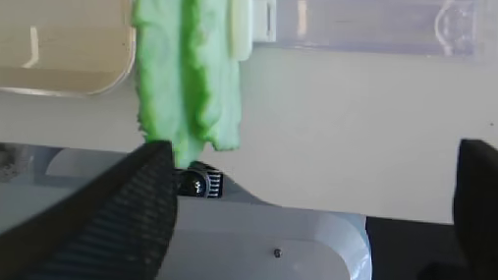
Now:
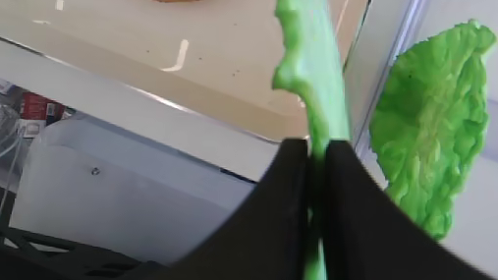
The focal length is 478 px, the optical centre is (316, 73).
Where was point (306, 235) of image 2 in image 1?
on the gripper
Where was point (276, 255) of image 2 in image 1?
on the gripper
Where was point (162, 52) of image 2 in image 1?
out of view
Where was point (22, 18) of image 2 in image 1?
out of view
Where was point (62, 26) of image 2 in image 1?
out of view
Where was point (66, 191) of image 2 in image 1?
out of view
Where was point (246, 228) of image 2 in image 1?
on the gripper
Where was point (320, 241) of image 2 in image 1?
on the gripper
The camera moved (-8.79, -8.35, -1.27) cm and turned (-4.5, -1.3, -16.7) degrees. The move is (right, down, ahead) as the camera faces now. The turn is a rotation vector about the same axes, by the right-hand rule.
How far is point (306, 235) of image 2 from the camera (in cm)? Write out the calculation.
Same point in image 1: it moves with the camera, so can't triangulate
Depth ≈ 10.9 cm
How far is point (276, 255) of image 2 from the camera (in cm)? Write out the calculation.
Same point in image 1: it moves with the camera, so can't triangulate
Depth ≈ 6.8 cm
